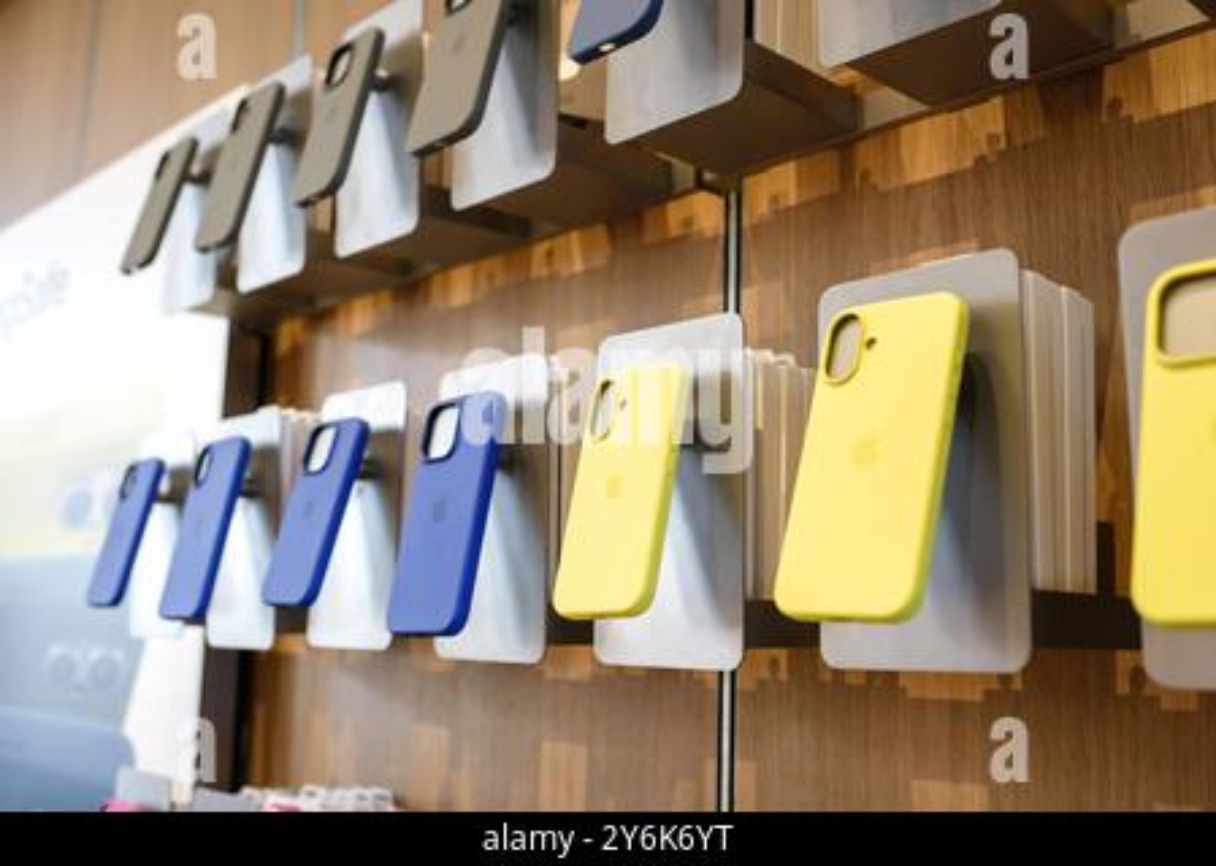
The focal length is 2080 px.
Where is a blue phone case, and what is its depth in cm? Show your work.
Location: (448, 523)
Opposite edges: (418, 634), (480, 393)
Size in pixels = sqrt((480 - 418)^2 + (634 - 393)^2) = 249 px
Actual size ≈ 14.8 cm
Distance from the camera = focal length * actual size / size in pixels = 2080 * 14.8 / 249 = 123.6 cm
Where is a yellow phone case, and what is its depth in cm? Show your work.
Location: (876, 464)
Opposite edges: (835, 618), (919, 296)
Size in pixels = sqrt((919 - 835)^2 + (618 - 296)^2) = 333 px
Actual size ≈ 16.1 cm
Distance from the camera = focal length * actual size / size in pixels = 2080 * 16.1 / 333 = 100.6 cm
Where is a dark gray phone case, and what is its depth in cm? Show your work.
Location: (337, 117)
Opposite edges: (307, 204), (369, 31)
Size in pixels = sqrt((369 - 307)^2 + (204 - 31)^2) = 184 px
Actual size ≈ 12.8 cm
Distance from the camera = focal length * actual size / size in pixels = 2080 * 12.8 / 184 = 144.7 cm
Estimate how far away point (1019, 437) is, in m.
1.019
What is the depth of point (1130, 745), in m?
1.097
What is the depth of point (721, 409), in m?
1.147
